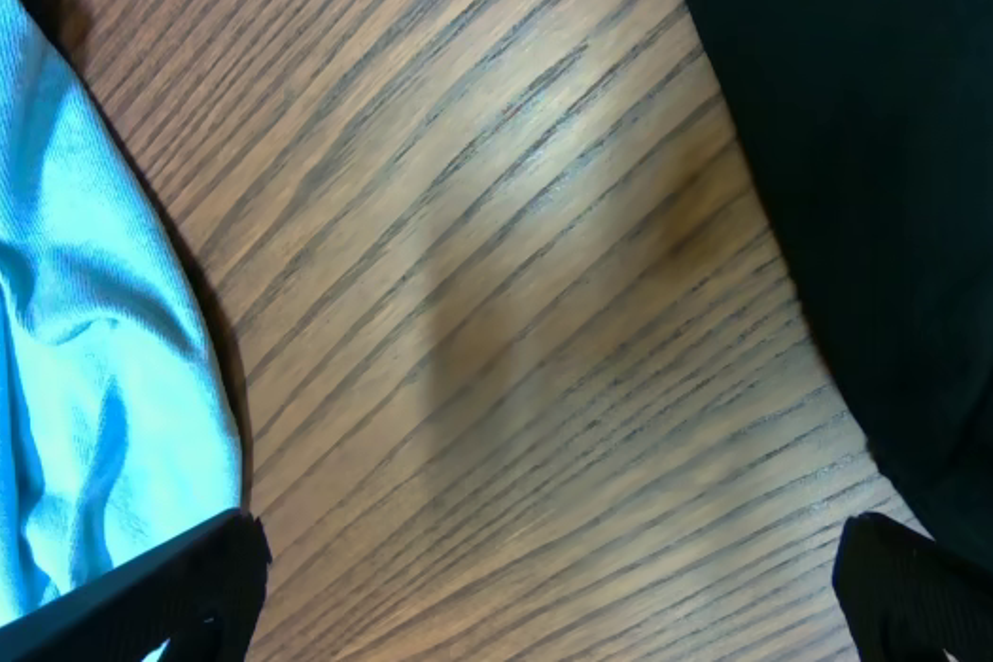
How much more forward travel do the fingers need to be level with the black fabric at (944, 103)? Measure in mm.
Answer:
Roughly 64 mm.
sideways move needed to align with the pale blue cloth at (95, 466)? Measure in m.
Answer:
From here, 0.139 m left.
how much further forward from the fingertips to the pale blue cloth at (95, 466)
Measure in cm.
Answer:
That'd be 7.7 cm.
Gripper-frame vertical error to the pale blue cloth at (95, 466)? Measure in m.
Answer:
It's 0.046 m down in the gripper's frame.
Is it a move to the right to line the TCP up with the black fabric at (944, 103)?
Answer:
Yes
